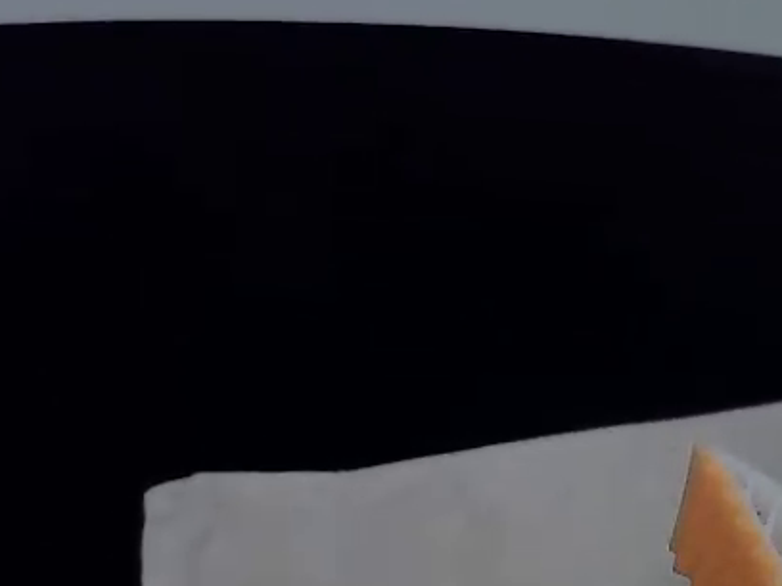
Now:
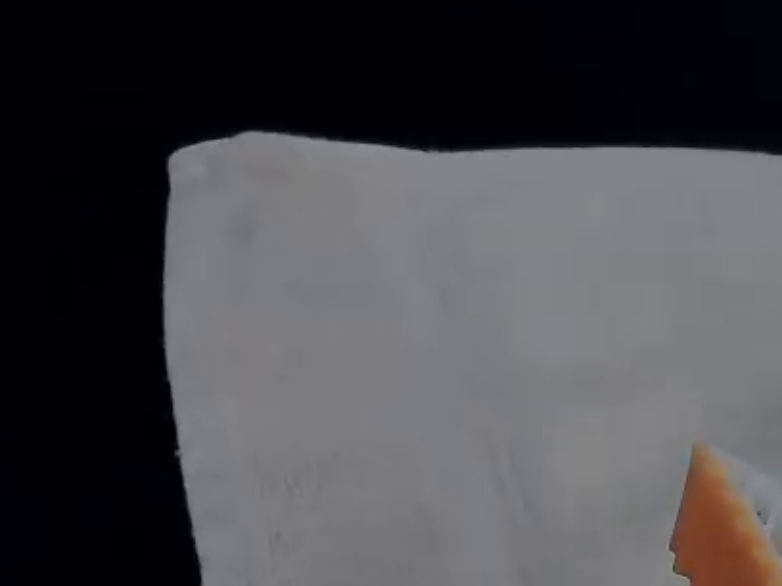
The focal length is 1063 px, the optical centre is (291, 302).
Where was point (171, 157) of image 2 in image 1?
[145, 495]
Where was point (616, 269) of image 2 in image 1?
[490, 543]
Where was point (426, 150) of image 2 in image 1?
[338, 471]
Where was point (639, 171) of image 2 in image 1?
[515, 462]
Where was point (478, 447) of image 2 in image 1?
out of view
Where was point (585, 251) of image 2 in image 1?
[464, 533]
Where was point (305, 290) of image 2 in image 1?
[244, 584]
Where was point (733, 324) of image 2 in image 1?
[592, 571]
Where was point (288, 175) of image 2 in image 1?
[231, 502]
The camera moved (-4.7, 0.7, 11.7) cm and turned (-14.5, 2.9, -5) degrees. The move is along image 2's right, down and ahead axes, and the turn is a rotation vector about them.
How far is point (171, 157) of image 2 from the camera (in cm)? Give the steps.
Match in image 1: (145, 495)
Lens distortion: small
With the camera's turn undone = (145, 495) rotated by (14.5, -2.9, 5) degrees = (87, 209)
Shift in x = 87 - 171 = -84 px
Pixels from centre = 87 - 291 = -204 px
Depth = (focal length * move right - pixels from centre * move ahead) / shift = (1063 * (-4.7) - (-204) * 11.7) / (-84) = (-4996.1 - (-2386.8)) / (-84) = -2609.3 / (-84) = 31.1 cm
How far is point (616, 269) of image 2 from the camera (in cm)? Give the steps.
Match in image 1: (490, 543)
Lens distortion: too large to triangulate
Depth ~ 32.4 cm
